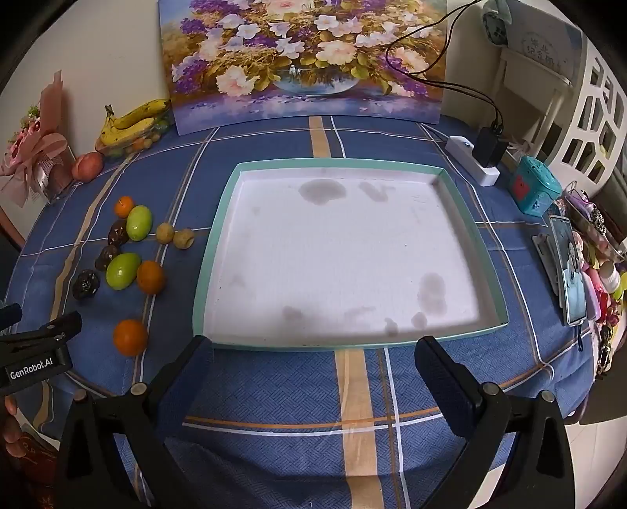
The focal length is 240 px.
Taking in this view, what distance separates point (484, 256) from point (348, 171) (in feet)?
0.663

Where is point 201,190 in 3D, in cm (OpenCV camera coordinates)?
(-15.9, -11.2, 30.6)

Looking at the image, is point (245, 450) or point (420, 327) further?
point (420, 327)

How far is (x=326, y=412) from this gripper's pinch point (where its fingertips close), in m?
0.089

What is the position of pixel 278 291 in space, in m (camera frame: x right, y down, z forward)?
(-0.032, 0.022, 0.225)

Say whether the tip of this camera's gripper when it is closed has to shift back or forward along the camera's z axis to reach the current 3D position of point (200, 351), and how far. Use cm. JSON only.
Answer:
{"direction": "back", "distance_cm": 4.0}

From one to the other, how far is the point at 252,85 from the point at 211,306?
425 mm

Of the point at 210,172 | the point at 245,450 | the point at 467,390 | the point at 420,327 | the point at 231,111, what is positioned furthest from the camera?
the point at 231,111

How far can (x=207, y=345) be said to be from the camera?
95 mm

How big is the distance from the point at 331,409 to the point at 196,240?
231 mm

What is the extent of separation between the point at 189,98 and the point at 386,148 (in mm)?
408

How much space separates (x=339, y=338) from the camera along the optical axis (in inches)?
7.96

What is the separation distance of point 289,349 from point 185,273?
0.147 m

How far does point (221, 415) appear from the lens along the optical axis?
16.5 centimetres

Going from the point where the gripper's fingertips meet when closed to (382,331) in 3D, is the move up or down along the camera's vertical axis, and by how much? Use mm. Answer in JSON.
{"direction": "down", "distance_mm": 20}

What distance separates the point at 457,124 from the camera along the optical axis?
0.453 meters

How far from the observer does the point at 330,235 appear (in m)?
0.259

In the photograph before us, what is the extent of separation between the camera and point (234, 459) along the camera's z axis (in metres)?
0.143

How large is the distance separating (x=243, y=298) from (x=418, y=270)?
180 mm

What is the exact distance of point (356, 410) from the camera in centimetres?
16.9

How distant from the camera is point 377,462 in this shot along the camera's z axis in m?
0.141

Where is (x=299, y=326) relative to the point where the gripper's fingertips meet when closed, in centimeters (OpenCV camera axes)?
(-1.3, 1.5, 7.9)

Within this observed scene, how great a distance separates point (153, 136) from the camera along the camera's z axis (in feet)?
1.314

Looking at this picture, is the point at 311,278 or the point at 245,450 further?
the point at 311,278

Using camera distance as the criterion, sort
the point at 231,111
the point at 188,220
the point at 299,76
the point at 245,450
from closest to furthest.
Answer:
the point at 245,450 → the point at 188,220 → the point at 299,76 → the point at 231,111

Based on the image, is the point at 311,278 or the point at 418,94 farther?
the point at 418,94

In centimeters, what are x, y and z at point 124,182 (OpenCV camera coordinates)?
(-36.3, -16.7, 33.8)
